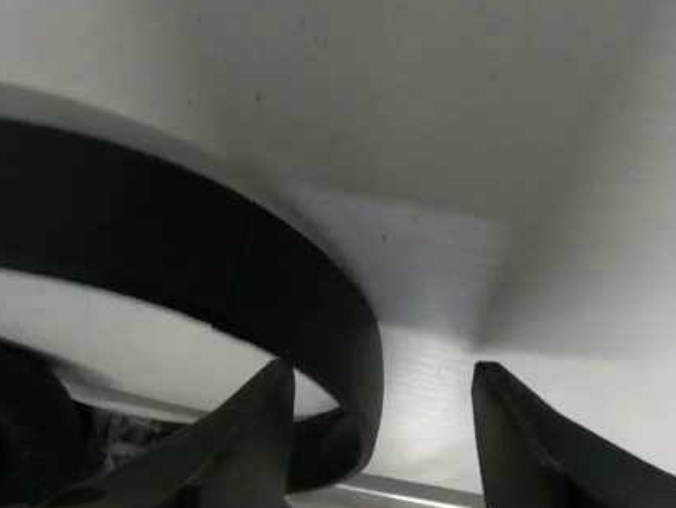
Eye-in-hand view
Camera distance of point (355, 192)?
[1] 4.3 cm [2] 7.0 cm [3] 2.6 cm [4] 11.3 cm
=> 4
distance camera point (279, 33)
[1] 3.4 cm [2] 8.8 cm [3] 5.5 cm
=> 2
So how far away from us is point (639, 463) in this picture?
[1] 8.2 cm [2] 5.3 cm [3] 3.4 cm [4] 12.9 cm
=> 1
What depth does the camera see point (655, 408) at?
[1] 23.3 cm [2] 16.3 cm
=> 2
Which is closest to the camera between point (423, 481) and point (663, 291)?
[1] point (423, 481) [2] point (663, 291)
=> 2
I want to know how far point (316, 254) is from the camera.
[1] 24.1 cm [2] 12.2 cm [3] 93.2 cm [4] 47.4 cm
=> 2
